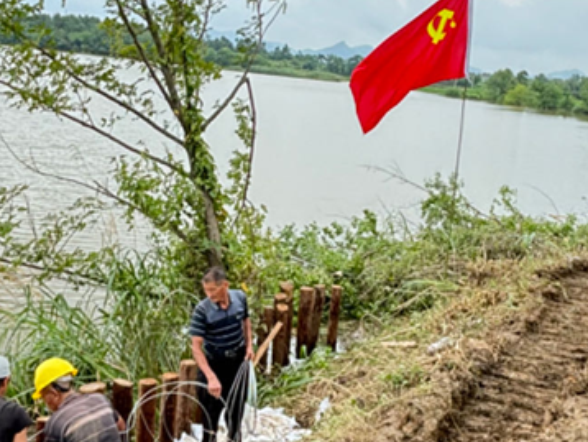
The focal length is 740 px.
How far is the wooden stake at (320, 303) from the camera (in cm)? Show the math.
Edges: (317, 284), (317, 328)
True size: about 42.9 cm
Size in the image = 328 - 284 = 44 px
Distance from the camera = focal length * true size / size in the image = 740 * 42.9 / 44 = 721.5 cm
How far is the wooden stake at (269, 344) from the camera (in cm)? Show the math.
Edges: (282, 321), (253, 363)
True size: about 42.4 cm
Size in the image = sqrt((282 - 253)^2 + (363 - 321)^2) = 51 px
Distance from the camera = focal length * true size / size in the image = 740 * 42.4 / 51 = 615.2 cm
